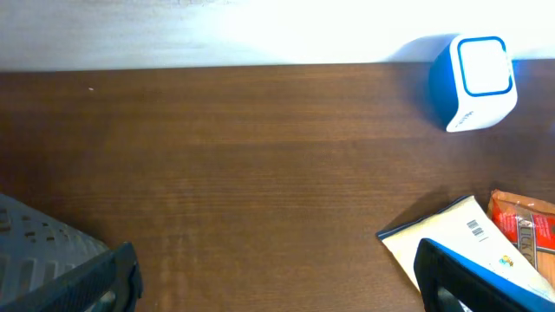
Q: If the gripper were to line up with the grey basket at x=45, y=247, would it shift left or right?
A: left
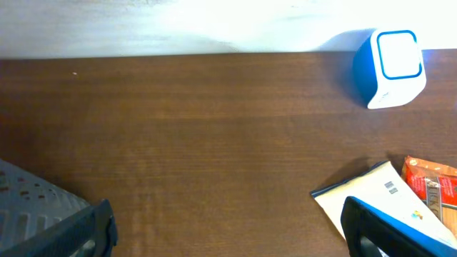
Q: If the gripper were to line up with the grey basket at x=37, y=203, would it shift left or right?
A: left
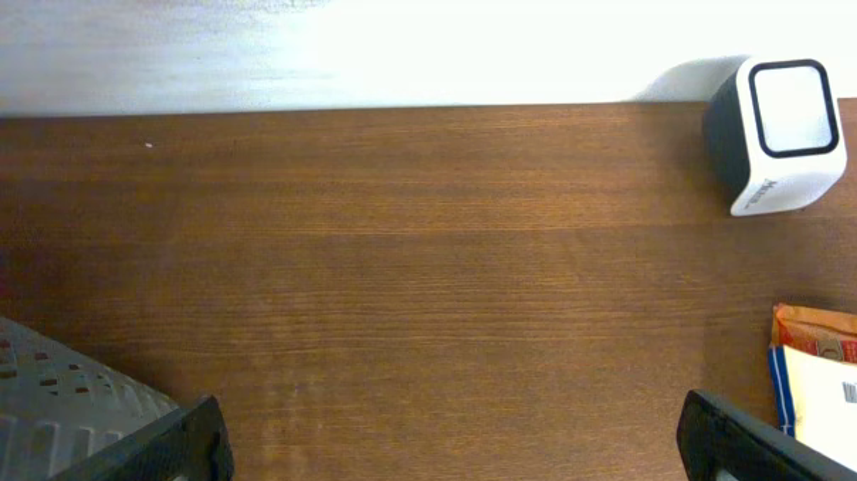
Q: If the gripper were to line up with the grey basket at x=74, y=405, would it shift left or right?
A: left
